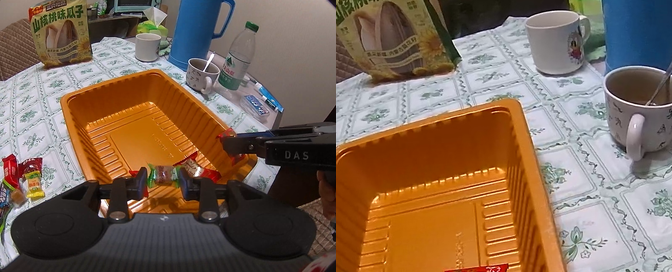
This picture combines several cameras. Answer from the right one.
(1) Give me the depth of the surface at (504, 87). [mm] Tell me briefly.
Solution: The surface at (504, 87) appears at a camera distance of 517 mm.
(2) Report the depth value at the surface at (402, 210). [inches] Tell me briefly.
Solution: Along the camera's viewing axis, the surface at (402, 210) is 13.5 in out.
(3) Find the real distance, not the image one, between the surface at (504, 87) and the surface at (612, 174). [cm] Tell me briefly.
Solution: The surface at (612, 174) lies at a distance from the surface at (504, 87) of about 24.5 cm.
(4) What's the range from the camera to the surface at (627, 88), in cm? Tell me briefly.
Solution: The surface at (627, 88) appears at a camera distance of 36.5 cm.
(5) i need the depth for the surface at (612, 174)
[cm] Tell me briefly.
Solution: Looking through the camera, the surface at (612, 174) is about 32.6 cm away.
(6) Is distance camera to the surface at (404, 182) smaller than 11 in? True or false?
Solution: False
